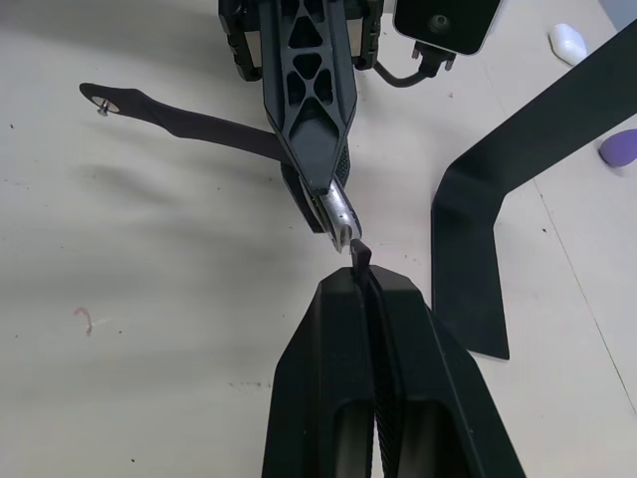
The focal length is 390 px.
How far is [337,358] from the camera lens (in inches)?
2.45

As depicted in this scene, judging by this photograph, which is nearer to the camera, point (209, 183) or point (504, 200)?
point (209, 183)

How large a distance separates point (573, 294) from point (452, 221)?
0.132 metres

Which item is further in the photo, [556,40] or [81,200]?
[556,40]

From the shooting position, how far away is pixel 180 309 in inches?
7.26

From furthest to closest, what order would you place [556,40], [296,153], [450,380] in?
[556,40] → [296,153] → [450,380]

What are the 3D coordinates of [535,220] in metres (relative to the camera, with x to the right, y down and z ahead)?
(0.187, -0.014, 0.335)

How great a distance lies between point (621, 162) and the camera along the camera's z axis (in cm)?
42.8

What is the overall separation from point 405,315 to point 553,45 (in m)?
0.581

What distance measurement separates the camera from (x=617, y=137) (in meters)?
0.423

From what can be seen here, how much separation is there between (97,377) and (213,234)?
82mm

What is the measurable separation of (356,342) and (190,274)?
145 millimetres

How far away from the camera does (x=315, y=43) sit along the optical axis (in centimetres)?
12.2

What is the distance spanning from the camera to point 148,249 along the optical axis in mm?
190

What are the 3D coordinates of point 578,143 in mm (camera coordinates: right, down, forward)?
(164, -58, 244)

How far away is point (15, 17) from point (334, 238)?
228mm

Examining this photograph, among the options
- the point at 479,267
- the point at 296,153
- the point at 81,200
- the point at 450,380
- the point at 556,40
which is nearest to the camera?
the point at 450,380

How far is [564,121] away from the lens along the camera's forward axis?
0.747 feet

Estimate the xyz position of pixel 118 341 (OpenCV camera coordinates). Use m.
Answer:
(-0.087, 0.045, 0.170)

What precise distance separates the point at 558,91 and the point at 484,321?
14.5 centimetres

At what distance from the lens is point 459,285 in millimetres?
262

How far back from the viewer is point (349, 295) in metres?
0.076

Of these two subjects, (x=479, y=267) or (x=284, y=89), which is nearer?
(x=284, y=89)
